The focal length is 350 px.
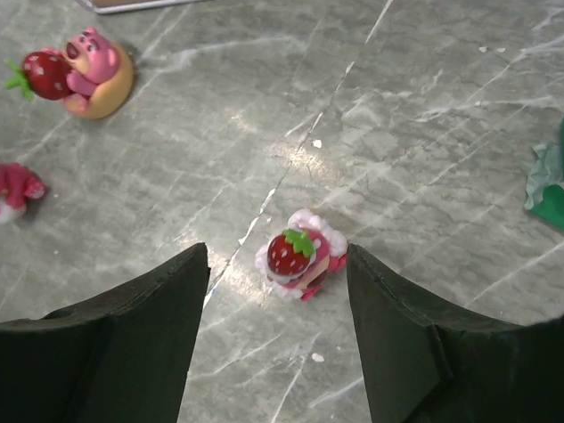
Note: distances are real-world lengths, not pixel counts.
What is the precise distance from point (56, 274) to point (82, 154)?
9.6 centimetres

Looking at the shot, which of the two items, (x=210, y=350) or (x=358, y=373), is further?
(x=210, y=350)

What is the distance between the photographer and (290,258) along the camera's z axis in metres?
0.166

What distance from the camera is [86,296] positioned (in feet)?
0.876

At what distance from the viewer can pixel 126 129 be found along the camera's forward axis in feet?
0.880

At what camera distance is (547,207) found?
0.196 metres

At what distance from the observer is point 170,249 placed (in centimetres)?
25.5

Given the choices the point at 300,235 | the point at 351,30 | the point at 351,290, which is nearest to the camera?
the point at 351,290

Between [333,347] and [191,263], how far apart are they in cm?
14.0

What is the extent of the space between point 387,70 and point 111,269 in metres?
0.244

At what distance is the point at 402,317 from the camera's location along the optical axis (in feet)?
0.249

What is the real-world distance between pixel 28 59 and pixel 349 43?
0.210 metres

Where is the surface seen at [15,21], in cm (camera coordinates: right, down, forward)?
(-22.4, -16.0, 29.5)

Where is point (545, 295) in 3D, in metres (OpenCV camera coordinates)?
(0.158, 0.050, 0.205)

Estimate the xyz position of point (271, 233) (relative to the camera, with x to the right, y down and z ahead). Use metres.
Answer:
(-0.007, 0.015, 0.241)

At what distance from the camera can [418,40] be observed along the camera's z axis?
0.228 m

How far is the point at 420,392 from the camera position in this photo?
6.6cm

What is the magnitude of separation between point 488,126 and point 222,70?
185mm

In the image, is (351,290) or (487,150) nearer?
(351,290)

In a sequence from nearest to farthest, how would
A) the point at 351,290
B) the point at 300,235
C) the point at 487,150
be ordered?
the point at 351,290 → the point at 300,235 → the point at 487,150

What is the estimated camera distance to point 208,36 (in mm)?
259

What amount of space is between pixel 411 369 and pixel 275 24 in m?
0.246
